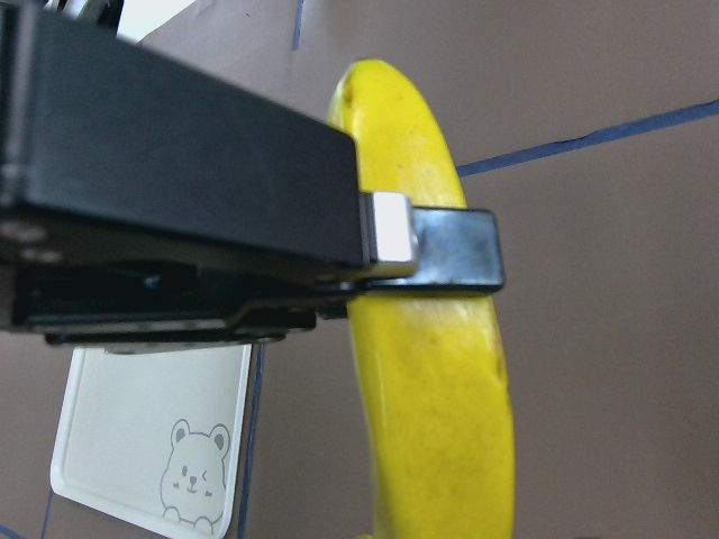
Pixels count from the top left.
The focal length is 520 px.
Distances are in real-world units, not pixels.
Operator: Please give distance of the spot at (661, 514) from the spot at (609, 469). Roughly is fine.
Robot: 32 millimeters.
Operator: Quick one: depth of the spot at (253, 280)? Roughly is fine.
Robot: 107 millimeters.
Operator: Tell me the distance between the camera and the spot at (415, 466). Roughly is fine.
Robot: 110 millimeters.
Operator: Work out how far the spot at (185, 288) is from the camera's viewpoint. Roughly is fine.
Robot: 108 millimeters.
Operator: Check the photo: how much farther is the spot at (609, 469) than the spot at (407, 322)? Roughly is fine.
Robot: 178 millimeters.
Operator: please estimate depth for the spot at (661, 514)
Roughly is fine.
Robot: 274 millimeters.
